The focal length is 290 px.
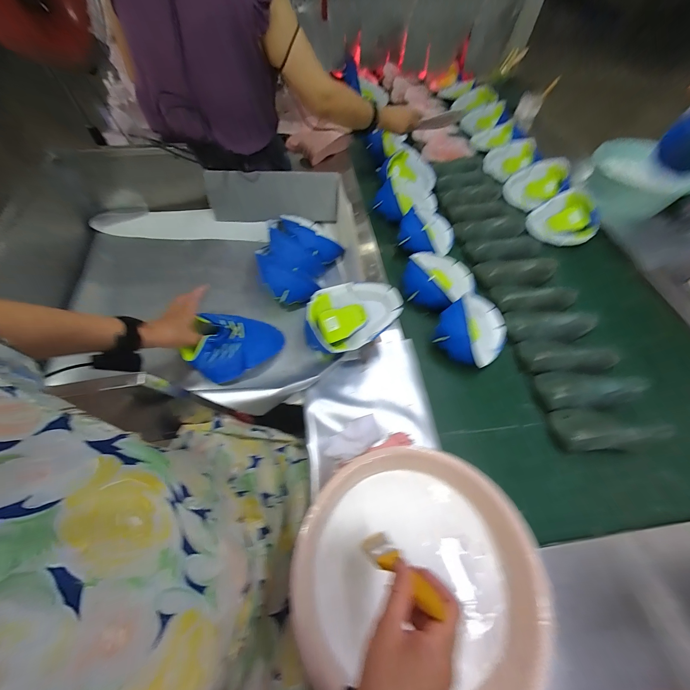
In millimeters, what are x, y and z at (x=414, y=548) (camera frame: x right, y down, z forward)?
(98, 287, 417)

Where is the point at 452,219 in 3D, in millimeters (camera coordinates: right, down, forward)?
(354, -413, 972)

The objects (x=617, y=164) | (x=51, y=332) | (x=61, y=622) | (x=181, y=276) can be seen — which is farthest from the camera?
(x=617, y=164)

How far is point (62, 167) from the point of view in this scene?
30.55 inches

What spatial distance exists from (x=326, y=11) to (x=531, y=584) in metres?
2.12

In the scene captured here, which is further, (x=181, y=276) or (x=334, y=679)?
(x=181, y=276)

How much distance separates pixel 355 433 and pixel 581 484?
45.5 centimetres

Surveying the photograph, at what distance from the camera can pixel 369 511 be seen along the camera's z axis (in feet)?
1.46

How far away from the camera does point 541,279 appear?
0.84 m

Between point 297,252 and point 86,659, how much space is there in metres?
0.68

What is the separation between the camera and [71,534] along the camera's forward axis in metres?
0.18

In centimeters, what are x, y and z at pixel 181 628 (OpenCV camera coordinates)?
(-11.8, 20.4, 21.3)

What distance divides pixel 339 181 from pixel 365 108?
22.2cm

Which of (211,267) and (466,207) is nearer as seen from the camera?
(211,267)

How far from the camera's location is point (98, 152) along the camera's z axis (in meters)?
0.75

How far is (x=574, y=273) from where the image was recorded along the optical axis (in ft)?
2.91

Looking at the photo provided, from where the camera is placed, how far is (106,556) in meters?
0.19

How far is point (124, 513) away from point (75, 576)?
0.05 metres

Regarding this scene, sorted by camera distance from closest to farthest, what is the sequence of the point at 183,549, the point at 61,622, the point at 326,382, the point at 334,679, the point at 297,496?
the point at 61,622 → the point at 183,549 → the point at 334,679 → the point at 297,496 → the point at 326,382

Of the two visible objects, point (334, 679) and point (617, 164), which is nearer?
point (334, 679)

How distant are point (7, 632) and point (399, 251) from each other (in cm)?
90.1

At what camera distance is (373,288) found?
657mm

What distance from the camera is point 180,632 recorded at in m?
0.21
